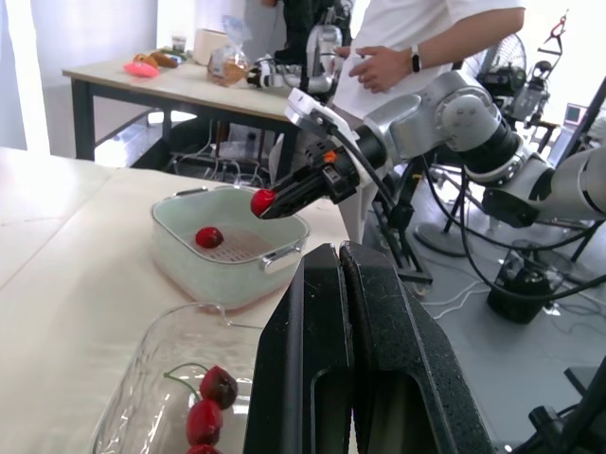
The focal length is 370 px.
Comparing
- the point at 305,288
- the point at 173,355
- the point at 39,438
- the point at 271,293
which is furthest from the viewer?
the point at 271,293

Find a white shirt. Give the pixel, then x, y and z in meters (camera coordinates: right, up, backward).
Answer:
[426, 38], at (0.306, 0.475, -0.926)

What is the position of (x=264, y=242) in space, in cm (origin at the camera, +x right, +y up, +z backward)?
(-5.2, -2.0, -48.6)

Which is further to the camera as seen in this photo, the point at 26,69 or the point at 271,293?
the point at 26,69

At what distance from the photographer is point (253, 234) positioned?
0.498 m

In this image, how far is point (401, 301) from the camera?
6.7 cm

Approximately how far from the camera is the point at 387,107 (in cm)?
37.0

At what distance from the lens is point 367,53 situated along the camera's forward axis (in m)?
0.903

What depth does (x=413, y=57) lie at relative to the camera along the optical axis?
2.854 ft

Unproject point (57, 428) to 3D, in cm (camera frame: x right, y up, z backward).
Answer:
(-17.3, -14.1, -25.7)

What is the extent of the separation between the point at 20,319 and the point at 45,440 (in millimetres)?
133

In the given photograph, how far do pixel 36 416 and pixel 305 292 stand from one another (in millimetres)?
298

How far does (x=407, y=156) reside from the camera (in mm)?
374

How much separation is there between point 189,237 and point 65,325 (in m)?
0.163

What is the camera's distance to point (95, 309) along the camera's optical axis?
0.360 m

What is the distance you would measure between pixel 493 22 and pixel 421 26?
16.5cm

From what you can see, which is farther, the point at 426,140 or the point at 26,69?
the point at 26,69

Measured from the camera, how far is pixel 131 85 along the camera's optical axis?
1.107m
